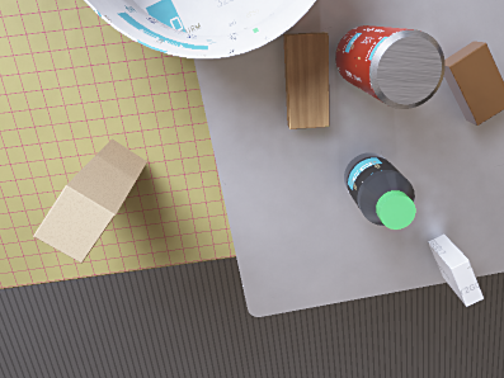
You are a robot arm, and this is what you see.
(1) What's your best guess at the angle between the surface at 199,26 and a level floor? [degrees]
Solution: Approximately 0 deg.
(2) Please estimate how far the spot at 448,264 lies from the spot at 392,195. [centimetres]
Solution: Approximately 12.6 centimeters.
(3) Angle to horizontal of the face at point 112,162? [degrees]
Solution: Approximately 90 deg.
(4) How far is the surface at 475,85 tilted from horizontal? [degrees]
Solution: Approximately 0 deg.
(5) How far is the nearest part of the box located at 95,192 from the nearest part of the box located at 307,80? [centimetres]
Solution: Approximately 13.9 centimeters.
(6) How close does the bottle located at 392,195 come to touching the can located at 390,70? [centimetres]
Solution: Approximately 6.6 centimeters.
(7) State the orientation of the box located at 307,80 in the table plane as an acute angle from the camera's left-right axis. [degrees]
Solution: Approximately 86 deg.
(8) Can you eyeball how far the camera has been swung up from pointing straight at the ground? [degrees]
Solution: Approximately 19 deg.
